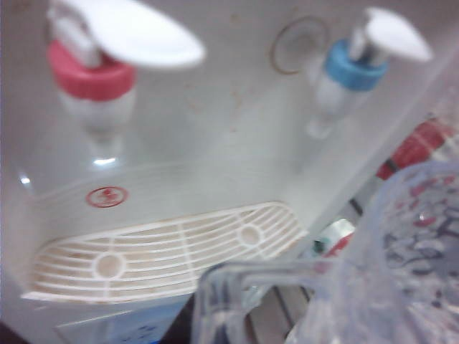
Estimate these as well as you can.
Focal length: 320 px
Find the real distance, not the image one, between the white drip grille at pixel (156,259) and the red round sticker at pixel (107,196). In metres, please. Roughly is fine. Looks like 0.07 metres.
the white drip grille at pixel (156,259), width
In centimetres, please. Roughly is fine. Just about 6 centimetres.
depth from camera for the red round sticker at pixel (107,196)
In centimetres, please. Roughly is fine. The red round sticker at pixel (107,196) sits about 23 centimetres away.
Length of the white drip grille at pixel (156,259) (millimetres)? Estimated 225 millimetres.
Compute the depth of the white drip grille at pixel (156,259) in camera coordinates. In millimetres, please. I'd estimate 267 millimetres.
